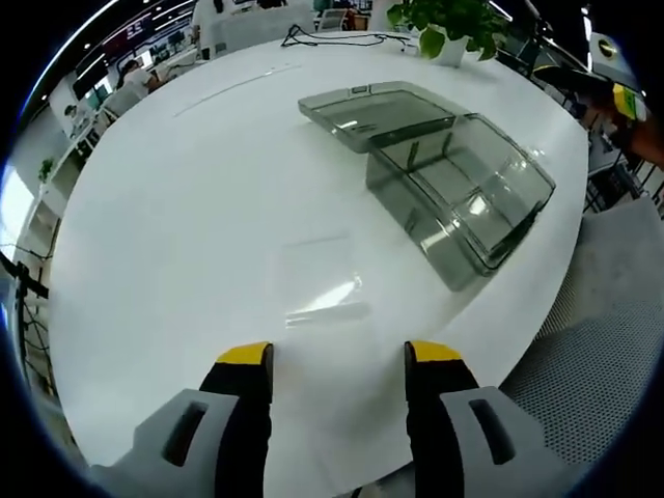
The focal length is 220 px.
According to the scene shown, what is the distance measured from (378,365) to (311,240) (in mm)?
95

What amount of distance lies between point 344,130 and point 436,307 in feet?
0.523

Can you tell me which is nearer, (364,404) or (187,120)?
(364,404)

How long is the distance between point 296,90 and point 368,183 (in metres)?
0.238

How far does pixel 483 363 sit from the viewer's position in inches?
4.32

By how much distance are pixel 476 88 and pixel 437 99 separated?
0.998 feet

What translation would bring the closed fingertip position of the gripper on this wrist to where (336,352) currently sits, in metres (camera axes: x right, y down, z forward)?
(-0.004, 0.004, 0.005)

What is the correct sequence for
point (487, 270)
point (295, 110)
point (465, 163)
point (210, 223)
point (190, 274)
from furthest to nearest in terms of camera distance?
point (295, 110) → point (465, 163) → point (210, 223) → point (190, 274) → point (487, 270)

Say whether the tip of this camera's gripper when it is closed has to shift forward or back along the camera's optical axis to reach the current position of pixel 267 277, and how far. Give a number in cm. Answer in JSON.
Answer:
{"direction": "forward", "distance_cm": 2.6}

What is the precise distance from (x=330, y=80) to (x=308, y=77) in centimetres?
4.8

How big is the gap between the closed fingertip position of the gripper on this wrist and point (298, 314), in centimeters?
3.6

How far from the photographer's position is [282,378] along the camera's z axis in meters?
0.113

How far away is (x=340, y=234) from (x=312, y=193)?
4.5 centimetres

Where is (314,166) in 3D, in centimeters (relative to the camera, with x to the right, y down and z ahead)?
(-2.0, -7.4, 18.8)

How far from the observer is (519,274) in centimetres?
13.8

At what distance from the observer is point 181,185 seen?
0.188 metres

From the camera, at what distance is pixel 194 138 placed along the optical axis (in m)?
0.230

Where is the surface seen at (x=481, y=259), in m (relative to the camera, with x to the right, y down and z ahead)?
(0.074, 0.006, 0.094)

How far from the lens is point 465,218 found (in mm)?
161

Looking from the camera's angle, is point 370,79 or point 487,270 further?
point 370,79

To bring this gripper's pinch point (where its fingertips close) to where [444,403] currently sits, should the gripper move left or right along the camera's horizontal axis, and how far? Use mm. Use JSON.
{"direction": "right", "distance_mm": 33}

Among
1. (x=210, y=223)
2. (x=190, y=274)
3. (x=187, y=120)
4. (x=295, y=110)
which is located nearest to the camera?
(x=190, y=274)

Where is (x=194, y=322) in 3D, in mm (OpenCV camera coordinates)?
(-102, 53, 126)

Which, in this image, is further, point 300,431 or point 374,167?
point 374,167

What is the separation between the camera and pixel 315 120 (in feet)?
0.609

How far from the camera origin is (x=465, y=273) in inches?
4.56

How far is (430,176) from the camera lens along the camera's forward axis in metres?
0.181
